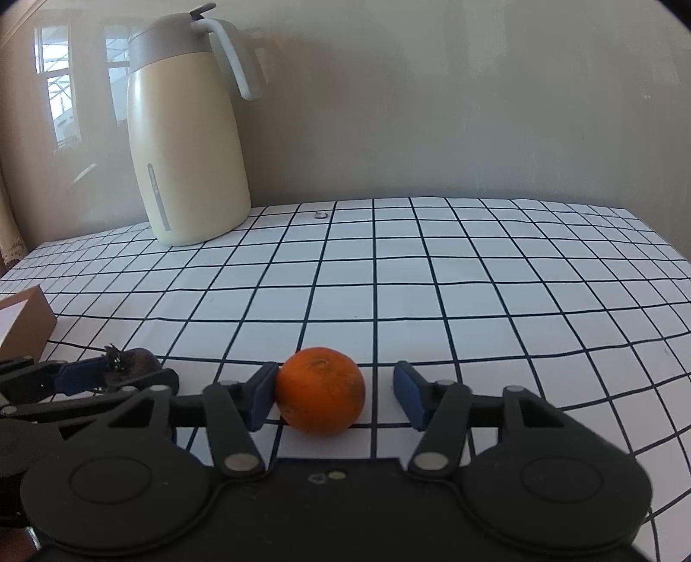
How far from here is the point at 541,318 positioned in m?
0.195

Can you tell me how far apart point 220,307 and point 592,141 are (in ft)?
1.721

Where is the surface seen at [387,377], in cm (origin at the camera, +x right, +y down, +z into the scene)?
(2.7, 4.7, 17.3)

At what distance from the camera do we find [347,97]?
1.128 feet

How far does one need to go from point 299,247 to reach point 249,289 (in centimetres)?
7.5

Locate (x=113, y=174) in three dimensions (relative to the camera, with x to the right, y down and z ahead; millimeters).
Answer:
(-374, -198, 412)

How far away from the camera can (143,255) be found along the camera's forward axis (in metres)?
0.338

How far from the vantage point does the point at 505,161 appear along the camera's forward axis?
36.5 cm

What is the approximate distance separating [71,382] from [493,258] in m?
0.328

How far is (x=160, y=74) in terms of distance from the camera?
23.5 cm

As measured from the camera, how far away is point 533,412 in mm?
74

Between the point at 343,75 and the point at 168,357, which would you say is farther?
the point at 343,75

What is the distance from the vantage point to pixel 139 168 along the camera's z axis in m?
0.294

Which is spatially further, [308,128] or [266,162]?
[266,162]

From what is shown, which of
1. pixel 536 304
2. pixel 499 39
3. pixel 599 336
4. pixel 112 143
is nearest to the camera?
pixel 599 336

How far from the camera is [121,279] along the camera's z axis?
0.296 metres

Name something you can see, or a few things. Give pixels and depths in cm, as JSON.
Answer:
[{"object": "orange", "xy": [320, 389], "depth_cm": 11.8}]

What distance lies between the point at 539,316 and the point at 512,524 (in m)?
0.198
